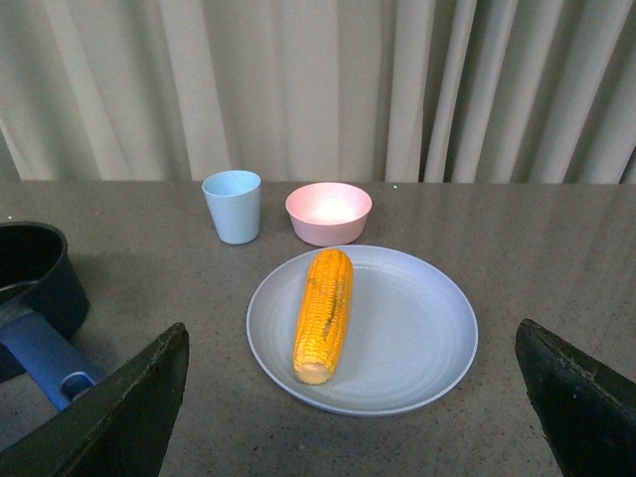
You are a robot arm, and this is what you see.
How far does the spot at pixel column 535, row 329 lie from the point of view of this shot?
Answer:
3.7 in
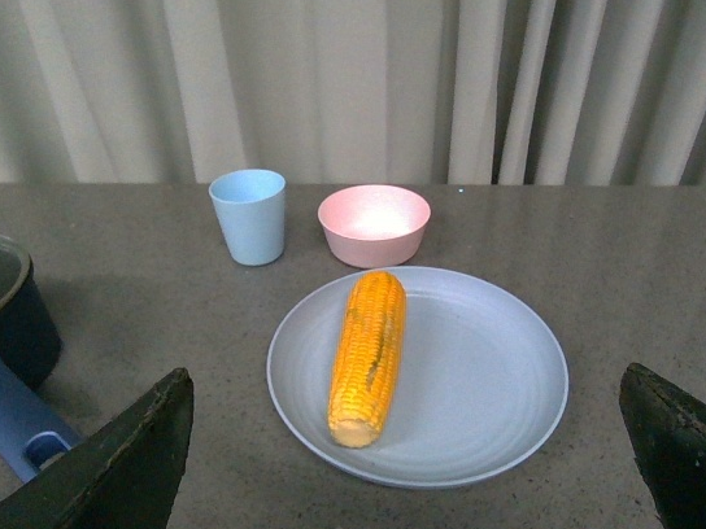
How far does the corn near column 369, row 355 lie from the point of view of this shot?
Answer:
14.5 in
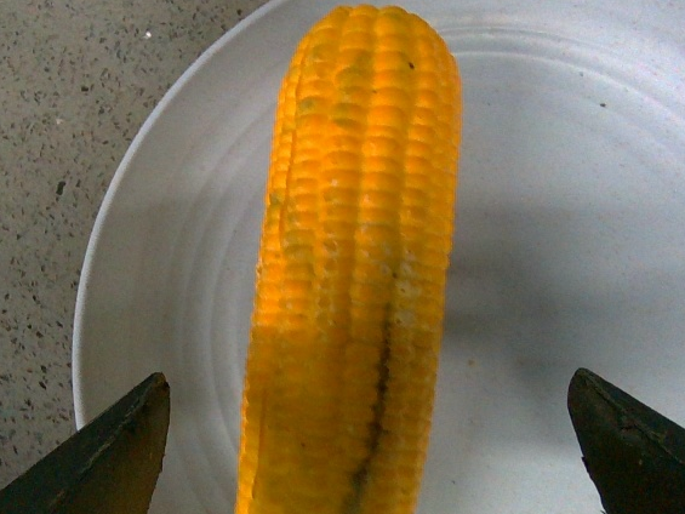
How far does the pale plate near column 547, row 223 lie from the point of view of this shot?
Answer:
5.8 in
